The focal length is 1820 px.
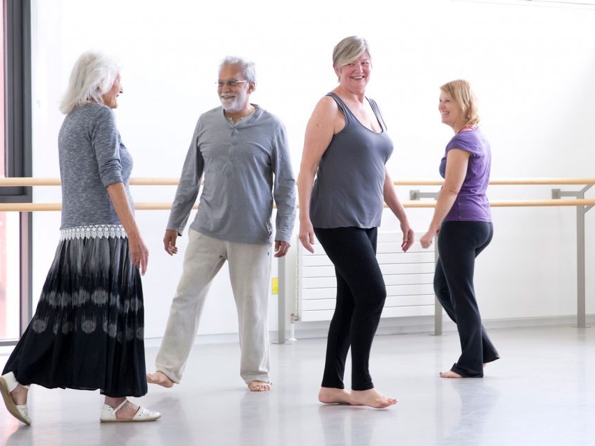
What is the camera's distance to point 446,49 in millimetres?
10805

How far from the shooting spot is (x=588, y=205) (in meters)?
10.9

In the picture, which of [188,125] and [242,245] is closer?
[242,245]

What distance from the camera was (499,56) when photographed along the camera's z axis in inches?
437

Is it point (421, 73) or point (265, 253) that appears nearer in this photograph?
point (265, 253)

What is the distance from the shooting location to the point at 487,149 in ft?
24.8

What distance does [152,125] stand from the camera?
936 centimetres

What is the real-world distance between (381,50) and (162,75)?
162 cm

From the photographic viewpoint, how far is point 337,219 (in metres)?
6.22

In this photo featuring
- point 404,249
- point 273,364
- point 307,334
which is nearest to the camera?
point 404,249

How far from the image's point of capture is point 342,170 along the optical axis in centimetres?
628

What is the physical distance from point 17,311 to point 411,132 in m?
2.50

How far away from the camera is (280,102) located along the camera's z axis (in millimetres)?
9973

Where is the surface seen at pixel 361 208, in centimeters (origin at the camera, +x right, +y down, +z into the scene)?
(22, -5, 626)

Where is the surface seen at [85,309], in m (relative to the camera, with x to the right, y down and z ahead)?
(-0.67, 0.27, 5.75)

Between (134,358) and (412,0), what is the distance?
5230mm

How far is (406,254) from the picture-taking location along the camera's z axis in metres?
10.4

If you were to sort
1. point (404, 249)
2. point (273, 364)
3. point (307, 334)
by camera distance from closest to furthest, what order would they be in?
point (404, 249), point (273, 364), point (307, 334)

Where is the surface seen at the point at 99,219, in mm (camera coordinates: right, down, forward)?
(-630, -10, 5776)

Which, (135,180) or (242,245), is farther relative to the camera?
(135,180)

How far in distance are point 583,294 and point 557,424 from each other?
200 inches

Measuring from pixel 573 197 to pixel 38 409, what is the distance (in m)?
5.83

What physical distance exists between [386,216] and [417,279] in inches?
18.2
